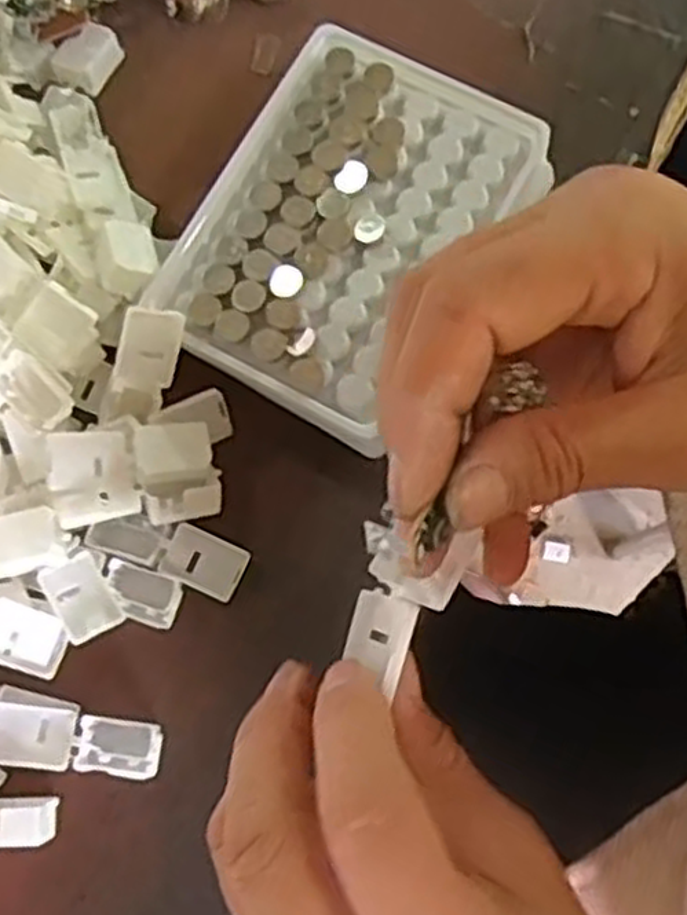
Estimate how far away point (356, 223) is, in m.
0.327
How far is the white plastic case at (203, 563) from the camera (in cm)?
33.4
